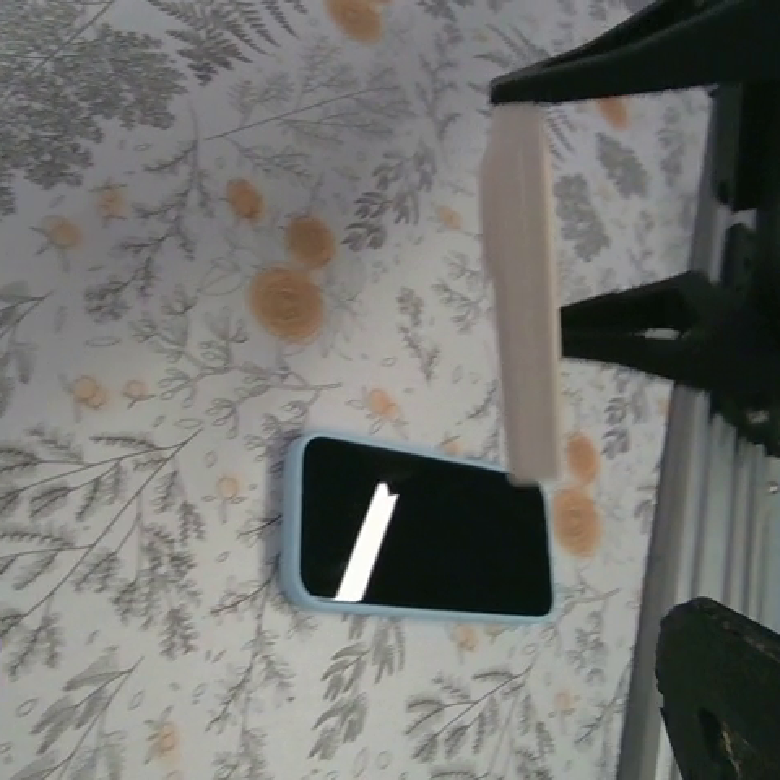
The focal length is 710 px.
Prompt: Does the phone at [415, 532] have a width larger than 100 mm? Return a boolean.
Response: false

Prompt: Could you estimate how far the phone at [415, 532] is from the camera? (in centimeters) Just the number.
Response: 31.8

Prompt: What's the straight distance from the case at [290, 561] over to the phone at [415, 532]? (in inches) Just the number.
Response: 2.6

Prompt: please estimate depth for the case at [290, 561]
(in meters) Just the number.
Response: 0.283

